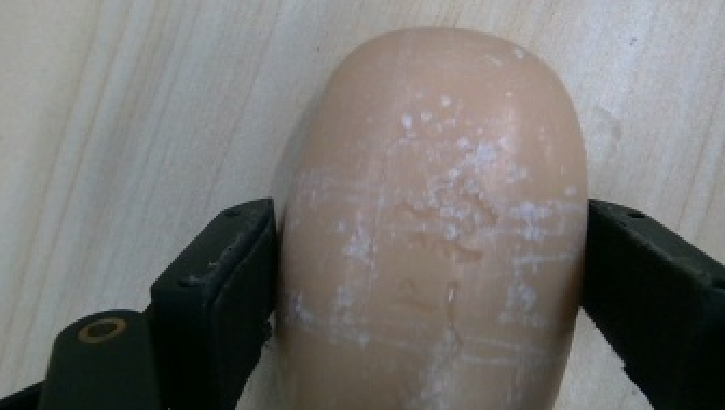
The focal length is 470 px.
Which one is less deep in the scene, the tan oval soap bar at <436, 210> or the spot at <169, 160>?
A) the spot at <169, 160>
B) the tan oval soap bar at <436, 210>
B)
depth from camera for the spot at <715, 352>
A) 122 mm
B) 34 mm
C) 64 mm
C)
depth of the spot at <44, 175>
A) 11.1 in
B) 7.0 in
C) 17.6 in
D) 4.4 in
D)
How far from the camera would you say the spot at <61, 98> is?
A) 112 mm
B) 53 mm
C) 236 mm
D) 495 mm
A)
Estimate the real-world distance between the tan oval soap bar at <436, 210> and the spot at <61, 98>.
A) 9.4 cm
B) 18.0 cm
A)
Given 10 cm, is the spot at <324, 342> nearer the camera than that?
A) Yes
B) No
A)
